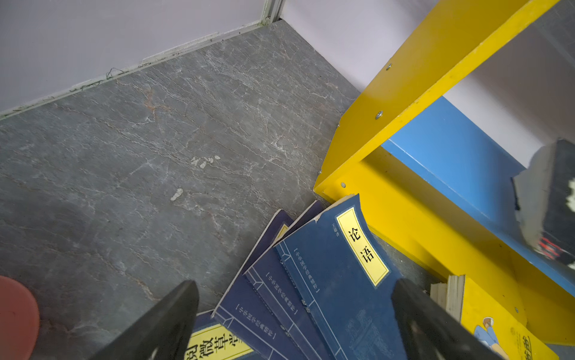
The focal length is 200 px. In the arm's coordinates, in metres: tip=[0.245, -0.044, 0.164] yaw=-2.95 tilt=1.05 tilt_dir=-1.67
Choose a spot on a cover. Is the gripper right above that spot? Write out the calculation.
Cover: at (242, 313)
Going straight down, the gripper lands at: (230, 298)
Offset right in the picture ≈ 0.013 m
Offset up in the picture ≈ -0.012 m
Picture right, in the arm's axes = (cos(yaw), sin(yaw)) = (cos(-2.95), sin(-2.95)) = (-0.982, -0.190)
Picture up, in the arm's axes = (-sin(yaw), cos(yaw)) = (0.190, -0.982)
Move = offset right × picture right + offset up × picture up = 0.013 × (-0.982, -0.190) + (-0.012) × (0.190, -0.982) = (-0.015, 0.009) m
Goal = tip + move = (0.245, -0.044) + (-0.015, 0.009) = (0.230, -0.035) m
Distance to move = √((-0.015)² + 0.009²) = 0.017 m
Lined up (within 0.02 m)? 0.017 < 0.02, so yes
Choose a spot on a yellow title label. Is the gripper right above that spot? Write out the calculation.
Yellow title label: at (376, 269)
Going straight down, the gripper lands at: (230, 298)
Offset right in the picture ≈ 0.175 m
Offset up in the picture ≈ 0.029 m
Picture right, in the arm's axes = (cos(yaw), sin(yaw)) = (cos(-2.95), sin(-2.95)) = (-0.982, -0.190)
Picture up, in the arm's axes = (-sin(yaw), cos(yaw)) = (0.190, -0.982)
Move = offset right × picture right + offset up × picture up = 0.175 × (-0.982, -0.190) + 0.029 × (0.190, -0.982) = (-0.166, -0.062) m
Goal = tip + move = (0.245, -0.044) + (-0.166, -0.062) = (0.079, -0.106) m
Distance to move = √((-0.166)² + (-0.062)²) = 0.177 m
Lined up (within 0.02 m)? 0.177 ≥ 0.02, so no
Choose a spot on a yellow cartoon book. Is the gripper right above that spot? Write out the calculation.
Yellow cartoon book: at (486, 319)
Going straight down, the gripper lands at: (230, 298)
Offset right in the picture ≈ 0.326 m
Offset up in the picture ≈ -0.026 m
Picture right, in the arm's axes = (cos(yaw), sin(yaw)) = (cos(-2.95), sin(-2.95)) = (-0.982, -0.190)
Picture up, in the arm's axes = (-sin(yaw), cos(yaw)) = (0.190, -0.982)
Move = offset right × picture right + offset up × picture up = 0.326 × (-0.982, -0.190) + (-0.026) × (0.190, -0.982) = (-0.325, -0.036) m
Goal = tip + move = (0.245, -0.044) + (-0.325, -0.036) = (-0.080, -0.080) m
Distance to move = √((-0.325)² + (-0.036)²) = 0.327 m
Lined up (within 0.02 m)? 0.327 ≥ 0.02, so no
